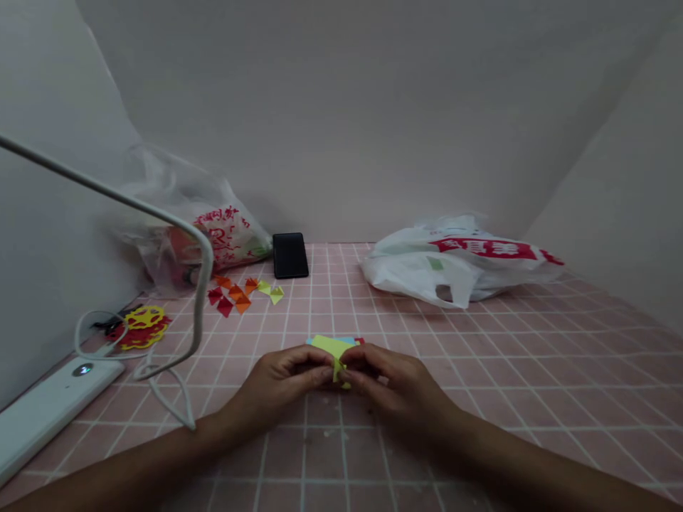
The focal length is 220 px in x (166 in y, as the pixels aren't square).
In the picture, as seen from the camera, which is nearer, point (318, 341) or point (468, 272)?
point (318, 341)

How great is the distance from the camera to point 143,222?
34.6cm

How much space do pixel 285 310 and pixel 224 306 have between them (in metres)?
0.12

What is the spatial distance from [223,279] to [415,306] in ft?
1.29

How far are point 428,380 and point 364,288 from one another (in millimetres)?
265

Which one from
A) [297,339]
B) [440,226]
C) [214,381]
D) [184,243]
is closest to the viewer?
[214,381]

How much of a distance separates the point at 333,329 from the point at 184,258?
0.33 metres

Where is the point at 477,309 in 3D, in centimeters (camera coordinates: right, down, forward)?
(24.4, 12.9, 43.3)

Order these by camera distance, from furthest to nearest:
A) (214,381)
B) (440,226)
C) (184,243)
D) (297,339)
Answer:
(440,226), (184,243), (297,339), (214,381)

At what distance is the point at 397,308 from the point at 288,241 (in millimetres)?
320

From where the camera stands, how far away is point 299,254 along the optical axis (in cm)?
52.9

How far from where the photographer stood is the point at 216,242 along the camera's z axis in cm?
39.4

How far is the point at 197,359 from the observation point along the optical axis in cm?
29.3

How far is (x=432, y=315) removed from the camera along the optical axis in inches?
16.18

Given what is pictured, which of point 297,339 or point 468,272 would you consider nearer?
point 297,339

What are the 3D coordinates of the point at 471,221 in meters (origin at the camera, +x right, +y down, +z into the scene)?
(0.322, -0.113, 0.605)

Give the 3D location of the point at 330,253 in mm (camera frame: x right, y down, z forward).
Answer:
(-31, -7, 597)

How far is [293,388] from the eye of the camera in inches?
8.18

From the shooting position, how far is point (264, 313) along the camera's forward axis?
1.264ft

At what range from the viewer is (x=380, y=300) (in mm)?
439

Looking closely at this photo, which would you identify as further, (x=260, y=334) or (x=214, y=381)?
(x=260, y=334)

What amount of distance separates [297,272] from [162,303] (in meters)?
0.28

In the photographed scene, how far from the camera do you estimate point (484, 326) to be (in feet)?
1.29
